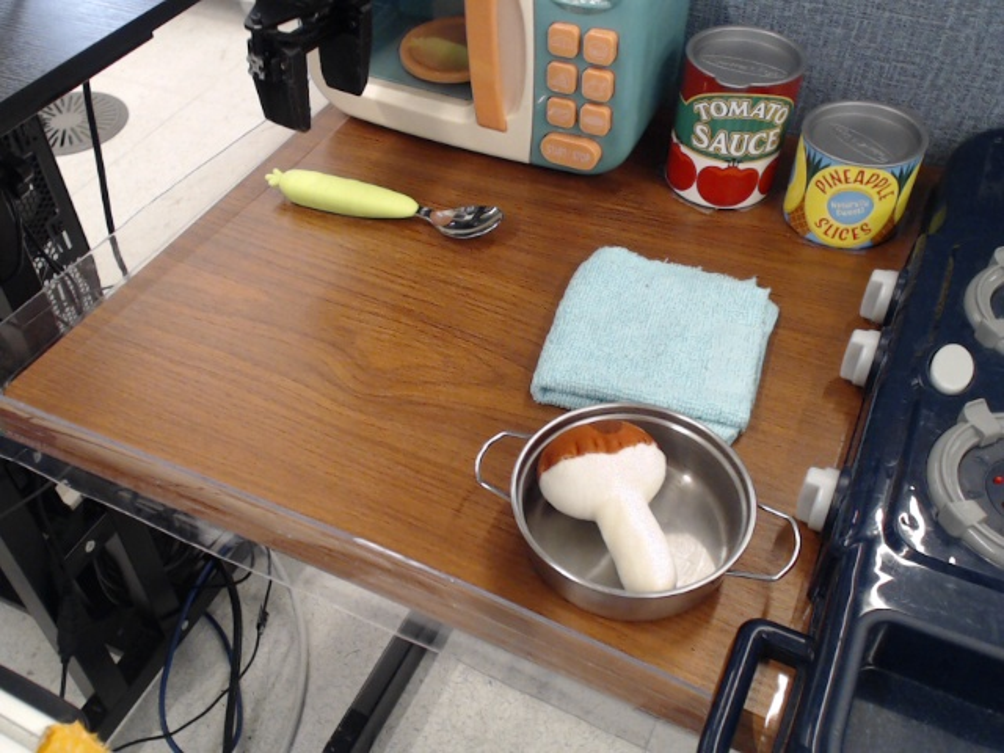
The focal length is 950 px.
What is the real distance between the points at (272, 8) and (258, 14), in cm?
1.1
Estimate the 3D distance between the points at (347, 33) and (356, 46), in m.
0.009
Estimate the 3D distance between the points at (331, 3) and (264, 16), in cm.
4.1
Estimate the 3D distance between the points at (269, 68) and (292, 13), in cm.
3.0
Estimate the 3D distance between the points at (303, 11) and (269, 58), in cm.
3.1
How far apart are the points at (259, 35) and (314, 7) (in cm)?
3.7
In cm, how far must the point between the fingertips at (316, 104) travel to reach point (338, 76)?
2.8
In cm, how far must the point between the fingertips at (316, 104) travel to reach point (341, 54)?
3.4
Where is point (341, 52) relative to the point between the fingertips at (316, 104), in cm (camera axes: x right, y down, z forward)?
1.4, -3.1, 0.4
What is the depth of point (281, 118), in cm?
53.1
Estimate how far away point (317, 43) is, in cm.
52.6
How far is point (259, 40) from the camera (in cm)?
48.6
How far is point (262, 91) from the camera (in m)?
0.521
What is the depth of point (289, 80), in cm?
50.2
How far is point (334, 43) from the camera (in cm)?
56.0
